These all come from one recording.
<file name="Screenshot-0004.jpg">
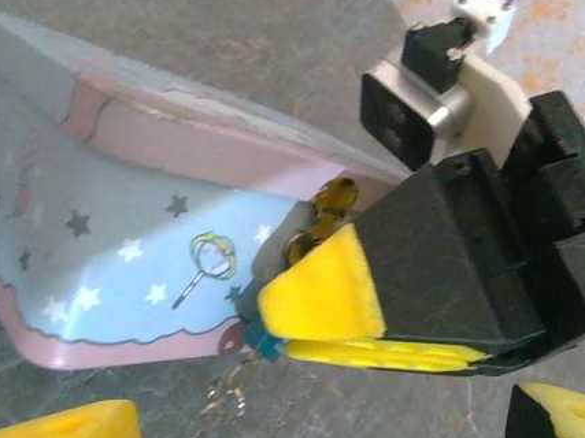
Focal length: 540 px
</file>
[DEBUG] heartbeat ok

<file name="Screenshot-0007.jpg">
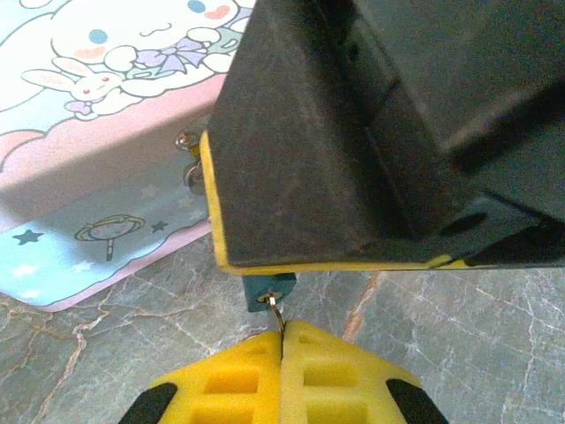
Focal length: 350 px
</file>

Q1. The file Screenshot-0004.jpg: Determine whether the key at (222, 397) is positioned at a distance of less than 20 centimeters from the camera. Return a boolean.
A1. false

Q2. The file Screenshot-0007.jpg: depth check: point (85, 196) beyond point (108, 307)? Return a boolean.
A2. false

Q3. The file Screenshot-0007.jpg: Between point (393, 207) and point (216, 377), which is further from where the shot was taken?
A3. point (216, 377)

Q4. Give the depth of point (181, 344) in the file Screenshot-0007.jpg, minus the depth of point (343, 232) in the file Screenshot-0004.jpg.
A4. -2.6 centimeters

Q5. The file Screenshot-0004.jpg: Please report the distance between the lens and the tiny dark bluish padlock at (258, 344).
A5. 16.6 centimeters

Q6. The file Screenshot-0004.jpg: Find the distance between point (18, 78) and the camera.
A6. 15.1 centimeters

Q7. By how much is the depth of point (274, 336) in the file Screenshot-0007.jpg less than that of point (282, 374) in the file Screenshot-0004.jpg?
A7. 21.7 centimeters

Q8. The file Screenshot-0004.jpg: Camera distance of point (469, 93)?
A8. 20.0 centimeters

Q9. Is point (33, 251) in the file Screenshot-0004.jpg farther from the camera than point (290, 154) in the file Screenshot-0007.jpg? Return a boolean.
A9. true

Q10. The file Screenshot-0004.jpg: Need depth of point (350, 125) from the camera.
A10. 49.5 centimeters

